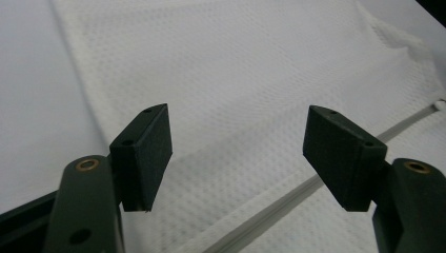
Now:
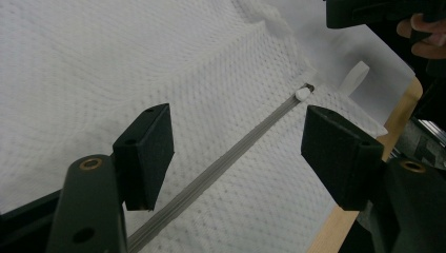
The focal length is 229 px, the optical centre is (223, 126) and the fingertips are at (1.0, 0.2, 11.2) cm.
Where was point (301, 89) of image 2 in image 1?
[439, 101]
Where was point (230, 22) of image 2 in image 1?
[373, 46]
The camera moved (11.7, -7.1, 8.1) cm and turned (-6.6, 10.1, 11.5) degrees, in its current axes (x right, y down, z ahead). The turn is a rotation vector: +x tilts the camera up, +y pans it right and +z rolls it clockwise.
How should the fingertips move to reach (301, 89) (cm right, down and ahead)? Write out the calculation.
Same point in image 1: (439, 101)
Lens distortion: small
With the camera's turn undone = (439, 101) rotated by (6.6, -10.1, -11.5) degrees = (367, 44)
Shift in x = 367 - 301 = 66 px
Pixels from centre = 367 - 223 = 144 px
Depth = (focal length · move right - pixels from centre · move ahead) / shift = (229 · 11.7 - 144 · 8.1) / 66 = (2679.3 - 1166.4) / 66 = 1512.9 / 66 = 22.9 cm
Right of the camera = (x - centre x) · depth / focal length = (301 - 223) · 22.9 / 229 = 7.8 cm
Down from the camera = (y - centre y) · depth / focal length = (89 - 126) · 22.9 / 229 = -3.7 cm
From the fingertips = (right, down, depth) - fingertips = (7.8, -3.7, 22.9) - (1.0, 0.2, 11.2) = (6.8, -3.9, 11.7) cm
If I closed now, would that point be between the fingertips? no
